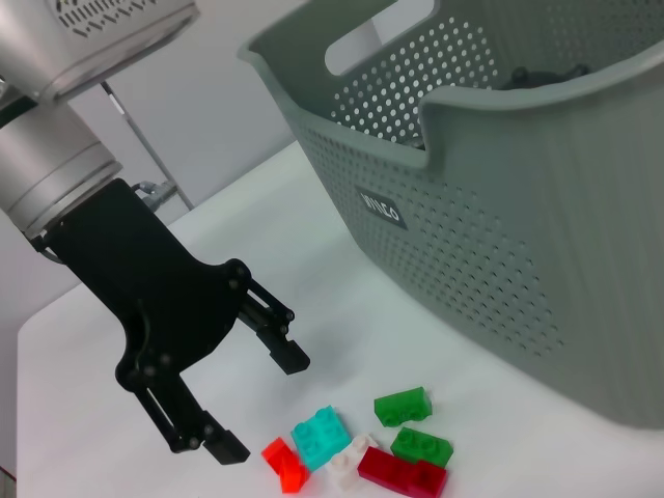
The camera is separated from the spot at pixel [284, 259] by 0.597 m.
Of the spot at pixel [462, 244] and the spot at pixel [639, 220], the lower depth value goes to the spot at pixel [639, 220].
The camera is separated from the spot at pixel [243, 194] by 0.766 m.
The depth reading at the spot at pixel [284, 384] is 0.459 m.
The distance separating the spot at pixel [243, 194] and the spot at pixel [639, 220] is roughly 0.590 m.
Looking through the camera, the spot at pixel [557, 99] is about 0.194 m away.
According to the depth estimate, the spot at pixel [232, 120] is 0.792 m from the camera.
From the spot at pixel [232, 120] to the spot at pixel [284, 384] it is 0.433 m.
